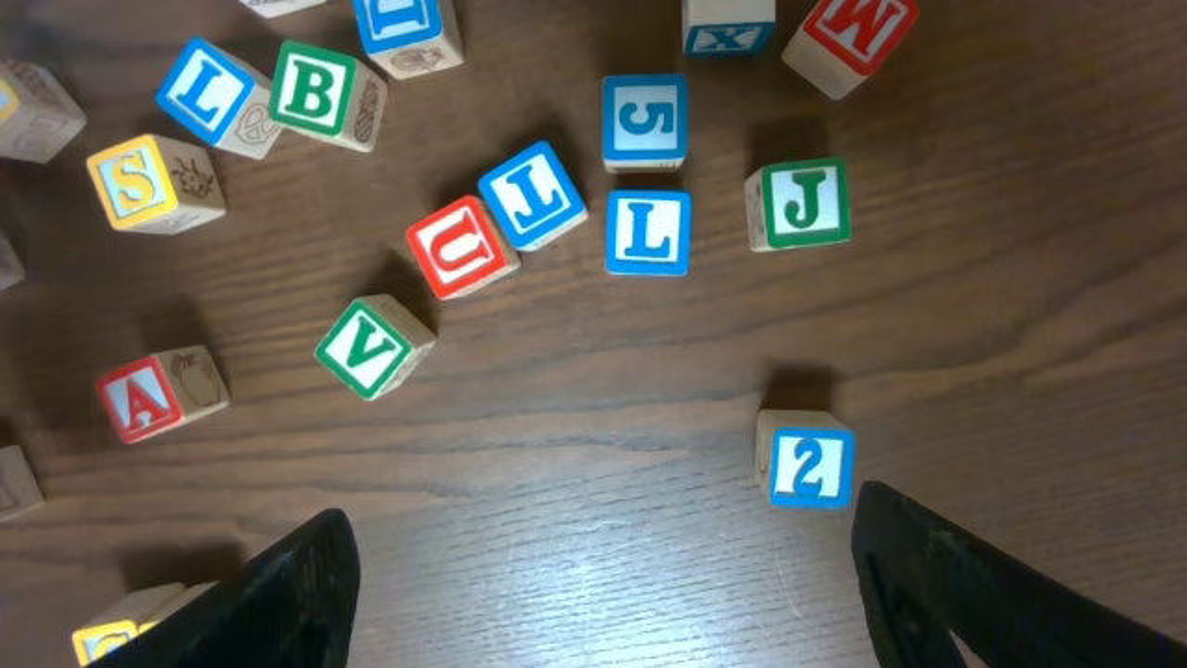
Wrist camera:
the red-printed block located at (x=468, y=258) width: 1.3 inches
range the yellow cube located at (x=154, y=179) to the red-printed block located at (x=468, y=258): 5.0 inches
